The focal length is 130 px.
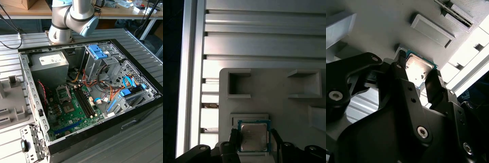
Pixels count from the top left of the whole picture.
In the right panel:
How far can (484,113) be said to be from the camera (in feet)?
4.674

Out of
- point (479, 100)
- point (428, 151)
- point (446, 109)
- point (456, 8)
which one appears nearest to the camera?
point (428, 151)

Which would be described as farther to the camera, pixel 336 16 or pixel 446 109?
pixel 336 16

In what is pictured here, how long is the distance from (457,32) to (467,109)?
0.363ft

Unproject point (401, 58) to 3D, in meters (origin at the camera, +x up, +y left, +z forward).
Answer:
(0.022, 0.006, 0.129)

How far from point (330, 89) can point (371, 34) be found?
138 millimetres

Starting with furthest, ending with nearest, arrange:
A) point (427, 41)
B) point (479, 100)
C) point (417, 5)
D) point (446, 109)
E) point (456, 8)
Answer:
point (479, 100)
point (427, 41)
point (417, 5)
point (456, 8)
point (446, 109)

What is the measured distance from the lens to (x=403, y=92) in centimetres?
8.4

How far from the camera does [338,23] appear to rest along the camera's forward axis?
0.145m

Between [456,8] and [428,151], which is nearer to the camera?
[428,151]

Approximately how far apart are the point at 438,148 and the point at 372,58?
0.079 m

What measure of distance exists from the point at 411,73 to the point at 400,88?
68 mm

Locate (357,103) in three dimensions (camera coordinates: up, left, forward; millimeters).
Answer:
(-47, 105, 287)

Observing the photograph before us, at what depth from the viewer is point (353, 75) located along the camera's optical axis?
0.088m

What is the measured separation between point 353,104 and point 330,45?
0.558 ft

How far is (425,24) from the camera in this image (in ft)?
0.539

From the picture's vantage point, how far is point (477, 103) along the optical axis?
1.352 m

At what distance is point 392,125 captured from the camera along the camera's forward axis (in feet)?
0.232

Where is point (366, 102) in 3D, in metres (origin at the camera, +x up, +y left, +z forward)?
(-0.045, 0.085, 0.283)

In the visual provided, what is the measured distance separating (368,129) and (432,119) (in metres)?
0.041

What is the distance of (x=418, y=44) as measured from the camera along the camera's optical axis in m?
0.189

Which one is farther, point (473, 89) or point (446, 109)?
point (473, 89)

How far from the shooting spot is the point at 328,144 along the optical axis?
6.1cm
